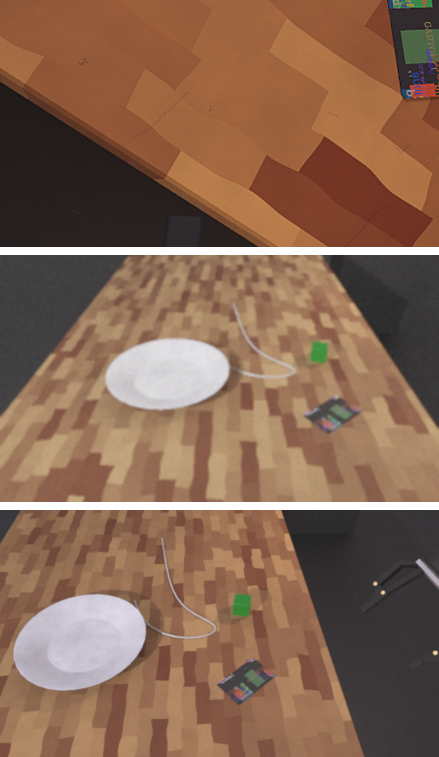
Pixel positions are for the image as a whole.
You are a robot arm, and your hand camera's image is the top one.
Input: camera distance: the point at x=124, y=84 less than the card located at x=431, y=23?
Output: Yes.
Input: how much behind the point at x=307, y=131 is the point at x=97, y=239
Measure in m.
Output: 0.565m.
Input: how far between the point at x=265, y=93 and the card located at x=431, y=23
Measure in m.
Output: 0.110m.
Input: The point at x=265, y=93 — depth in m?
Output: 0.315m.
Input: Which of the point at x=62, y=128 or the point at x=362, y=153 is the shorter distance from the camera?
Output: The point at x=362, y=153.
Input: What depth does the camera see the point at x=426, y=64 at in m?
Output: 0.342m.
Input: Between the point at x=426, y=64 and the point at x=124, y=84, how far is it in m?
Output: 0.169m.
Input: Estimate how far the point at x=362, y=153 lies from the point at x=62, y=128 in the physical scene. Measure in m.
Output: 0.640m.
